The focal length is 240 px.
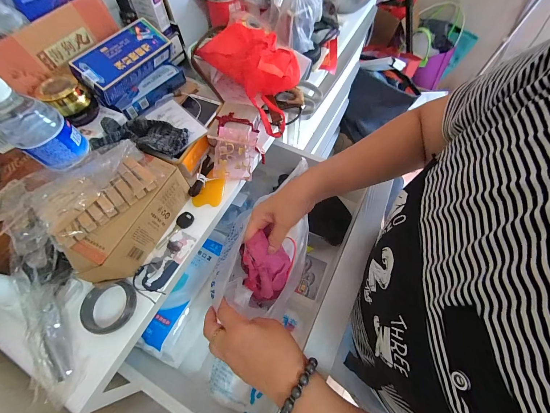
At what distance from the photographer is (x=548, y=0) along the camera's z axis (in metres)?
1.093

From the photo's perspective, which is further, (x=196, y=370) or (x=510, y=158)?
(x=196, y=370)

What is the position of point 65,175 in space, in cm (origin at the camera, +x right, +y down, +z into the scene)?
(-27.9, -4.2, 32.0)

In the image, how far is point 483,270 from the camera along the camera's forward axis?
187 millimetres

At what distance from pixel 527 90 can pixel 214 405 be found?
59.0 centimetres

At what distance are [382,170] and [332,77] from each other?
0.353 m

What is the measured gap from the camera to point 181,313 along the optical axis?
42.8cm

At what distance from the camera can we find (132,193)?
0.330 meters

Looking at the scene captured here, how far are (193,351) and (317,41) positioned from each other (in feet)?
2.392

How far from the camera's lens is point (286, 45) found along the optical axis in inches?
21.19

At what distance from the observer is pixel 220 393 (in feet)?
1.304

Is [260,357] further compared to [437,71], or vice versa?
[437,71]

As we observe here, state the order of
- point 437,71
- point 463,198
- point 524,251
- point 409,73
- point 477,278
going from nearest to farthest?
point 524,251
point 477,278
point 463,198
point 409,73
point 437,71

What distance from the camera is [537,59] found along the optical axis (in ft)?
0.674

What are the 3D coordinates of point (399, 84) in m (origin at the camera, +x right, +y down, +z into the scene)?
(0.594, -0.585, 1.153)

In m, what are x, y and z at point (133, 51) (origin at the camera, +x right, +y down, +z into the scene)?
(-0.238, -0.260, 0.403)

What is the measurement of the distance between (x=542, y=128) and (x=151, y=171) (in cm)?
40.6

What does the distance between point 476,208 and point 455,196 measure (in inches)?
0.94

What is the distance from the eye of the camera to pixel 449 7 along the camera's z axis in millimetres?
1328

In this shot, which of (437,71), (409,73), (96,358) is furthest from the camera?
(437,71)

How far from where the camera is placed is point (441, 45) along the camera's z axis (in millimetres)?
1441

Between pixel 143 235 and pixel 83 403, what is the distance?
0.708 feet

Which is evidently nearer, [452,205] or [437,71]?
[452,205]
